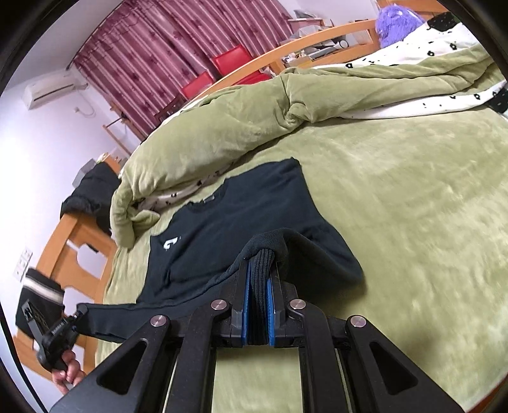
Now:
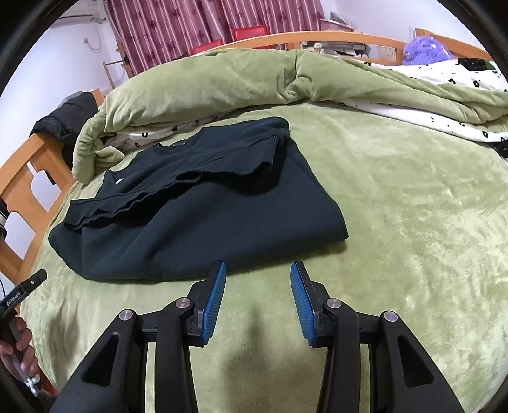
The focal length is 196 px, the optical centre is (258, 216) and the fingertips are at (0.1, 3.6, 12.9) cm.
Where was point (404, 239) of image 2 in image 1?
[408, 253]
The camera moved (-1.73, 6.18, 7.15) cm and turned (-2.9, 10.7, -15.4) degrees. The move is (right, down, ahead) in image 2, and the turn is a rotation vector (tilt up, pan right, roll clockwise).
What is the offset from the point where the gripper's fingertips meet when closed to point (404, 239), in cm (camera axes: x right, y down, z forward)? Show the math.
Match in image 1: (408, 253)
Lens distortion: too large to triangulate
Depth by eye: about 17.5 cm
Right of the camera: about 16.4 cm
Down from the camera: about 2.6 cm
From the fingertips = (right, down, depth) - fingertips = (16.4, 2.6, 17.5) - (0.1, 3.6, 12.9) = (16.3, -1.0, 4.6) cm
Is that point where the fingertips would close? no
